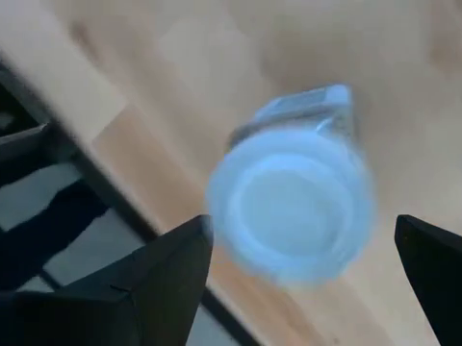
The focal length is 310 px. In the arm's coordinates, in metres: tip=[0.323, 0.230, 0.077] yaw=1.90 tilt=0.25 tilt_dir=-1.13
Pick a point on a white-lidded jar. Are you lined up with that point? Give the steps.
White-lidded jar: at (290, 206)
Where the gripper would land: (306, 227)
Offset right in the picture ≈ -0.002 m
Offset up in the picture ≈ 0.019 m
Picture right, in the arm's axes = (cos(yaw), sin(yaw)) = (cos(1.90), sin(1.90)) = (-0.323, 0.946)
Picture up, in the arm's axes = (-sin(yaw), cos(yaw)) = (-0.946, -0.323)
Move = offset right · picture right + offset up · picture up = -0.002 · (-0.323, 0.946) + 0.019 · (-0.946, -0.323) = (-0.017, -0.008) m
Goal = tip + move = (0.323, 0.230) + (-0.017, -0.008) = (0.306, 0.222) m
Length of the move = √((-0.017)² + (-0.008)²) = 0.019 m
Lined up (within 0.02 m)? 0.019 < 0.02, so yes
